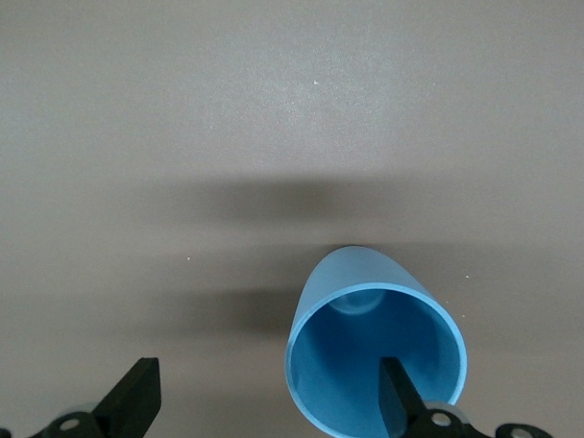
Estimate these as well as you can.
Depth to point 93,361, please. Measure in cm. No need to be exact. Tell me briefly.
About 29 cm.

distance from camera to point 474,368? Measure in cm. No need to be exact. Answer in a sentence.
The depth is 28 cm.

Point 311,126 is it farther from camera than point 179,370?
no

Where along the depth axis is point 505,144, counting from the camera? Measure in cm. No need to be exact. Tell me briefly.
About 24 cm from the camera.

how about point 567,304, is it farther than 70 cm from the camera
no

What is the depth value of point 476,357? Measure in cm. No need to be exact. Tell me briefly.
Somewhere near 28 cm.

What distance is there between point 311,126 and point 179,370? Measure in cm. No need to be exact. Tell me briefly.
Around 21 cm, point to point.

